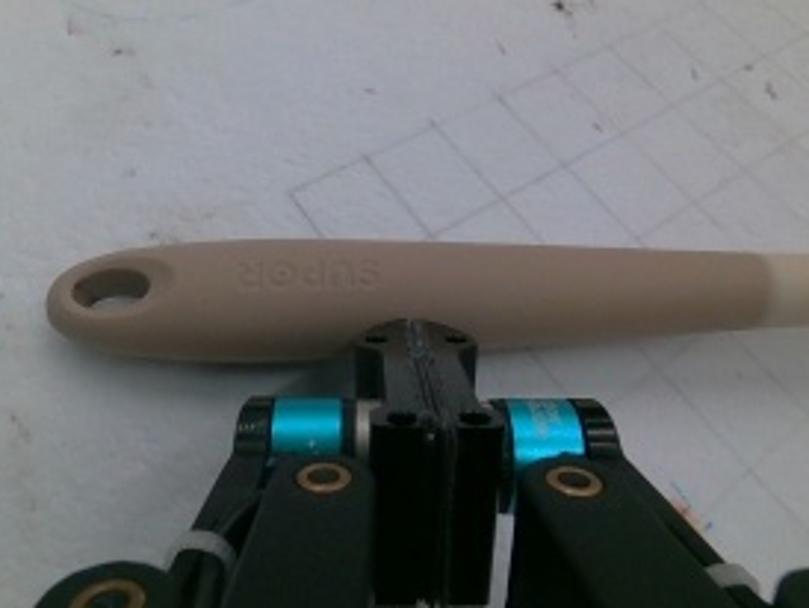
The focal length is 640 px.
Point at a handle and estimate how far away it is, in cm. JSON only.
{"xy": [255, 299], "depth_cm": 9.2}
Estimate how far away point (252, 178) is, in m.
0.133
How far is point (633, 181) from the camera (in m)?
0.145
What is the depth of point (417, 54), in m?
0.156
